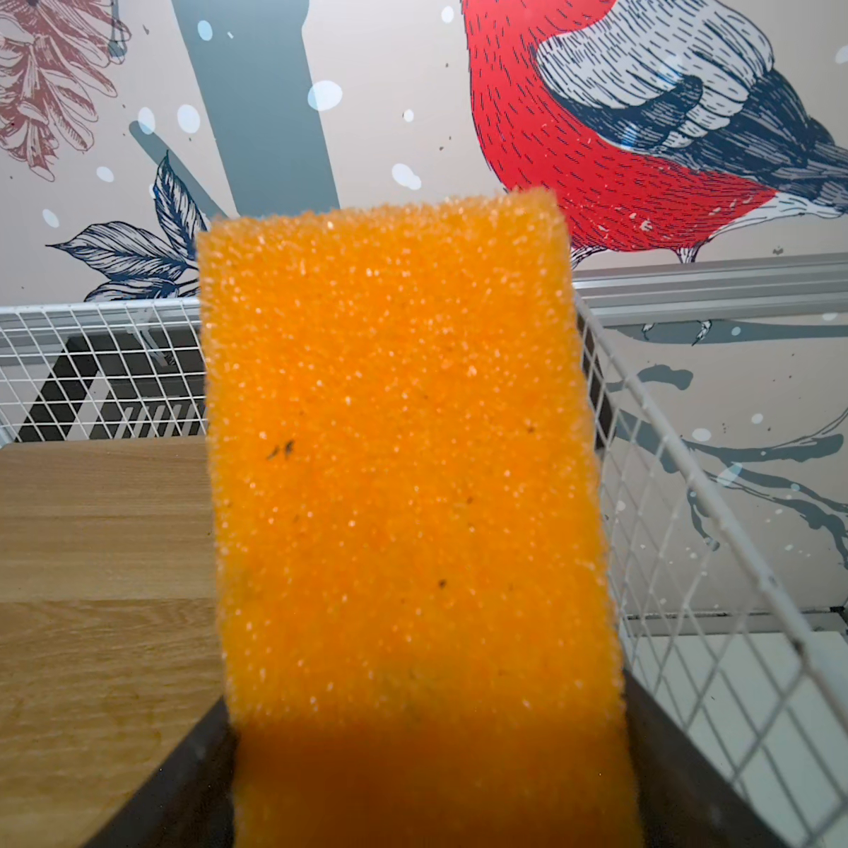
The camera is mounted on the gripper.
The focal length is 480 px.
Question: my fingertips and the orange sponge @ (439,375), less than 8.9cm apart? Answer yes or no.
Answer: Yes.

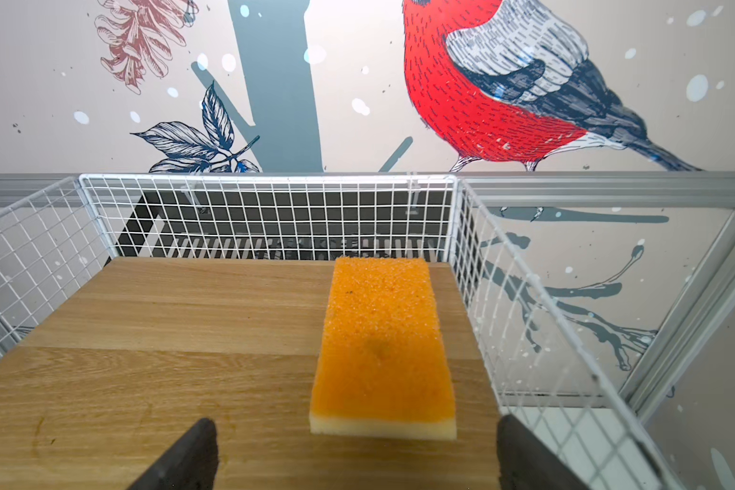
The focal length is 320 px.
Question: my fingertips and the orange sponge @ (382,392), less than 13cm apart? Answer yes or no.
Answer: Yes.

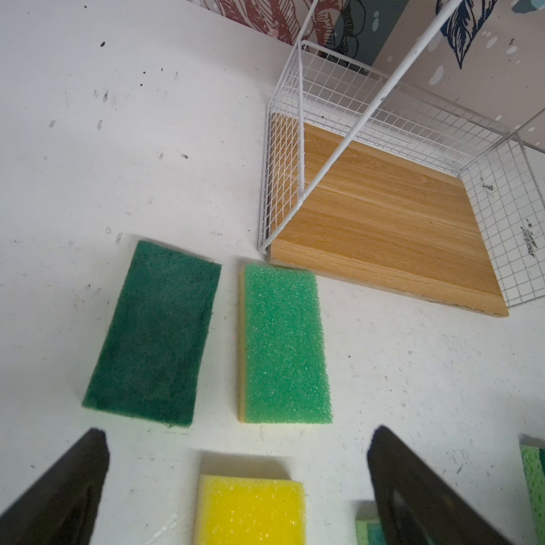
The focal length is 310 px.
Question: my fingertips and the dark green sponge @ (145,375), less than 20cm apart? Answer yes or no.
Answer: Yes.

